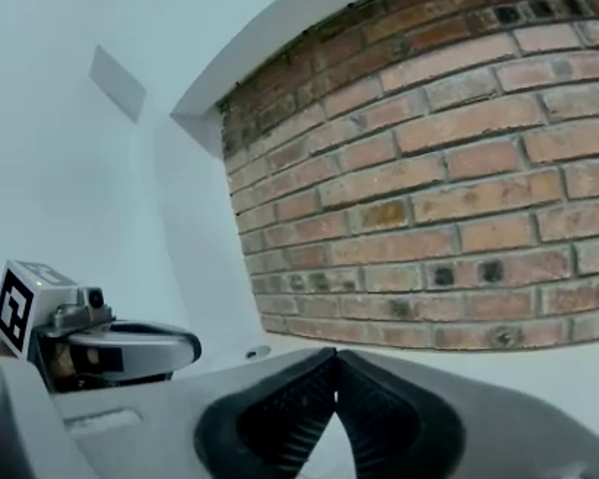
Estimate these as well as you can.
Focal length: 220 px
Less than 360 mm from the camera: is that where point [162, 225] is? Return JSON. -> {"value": false}
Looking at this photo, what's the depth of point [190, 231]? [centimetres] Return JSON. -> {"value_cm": 56.7}
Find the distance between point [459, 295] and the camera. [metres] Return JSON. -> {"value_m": 0.304}
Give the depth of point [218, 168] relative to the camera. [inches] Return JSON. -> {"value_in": 25.1}
